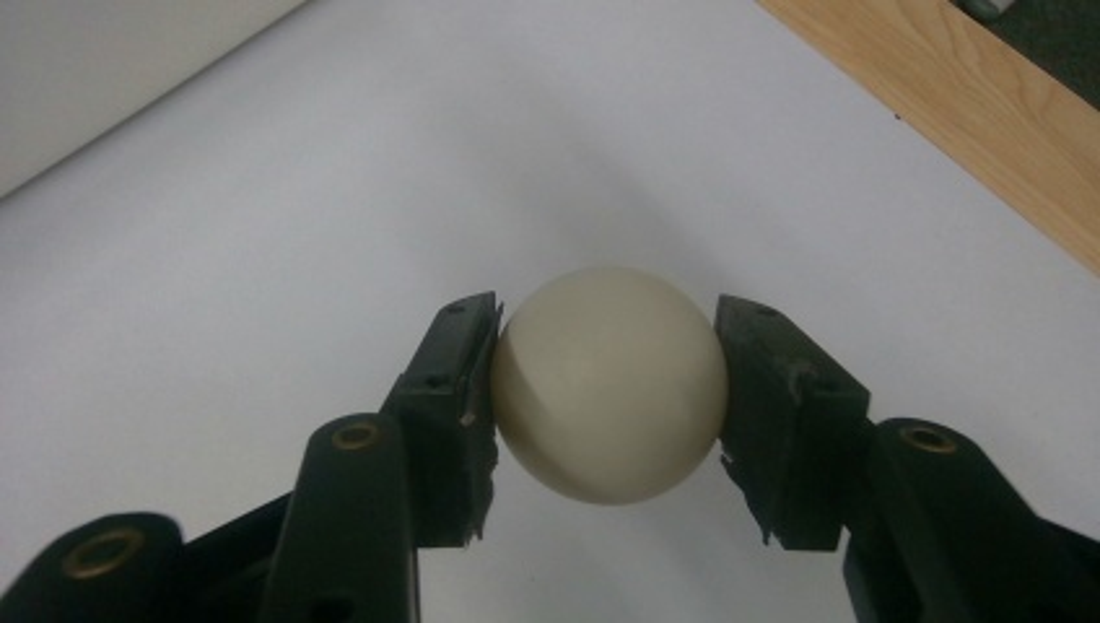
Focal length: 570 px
What distance is the ball at x=610, y=382 from the camera at in inches? Reply in plain English.

I'd say 2.9 in.

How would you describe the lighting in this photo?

The lighting is dim and soft, with faint shadows on the white surface.

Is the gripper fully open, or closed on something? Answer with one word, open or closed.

Closed

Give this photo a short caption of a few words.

Robot gripper holding an off-white ball

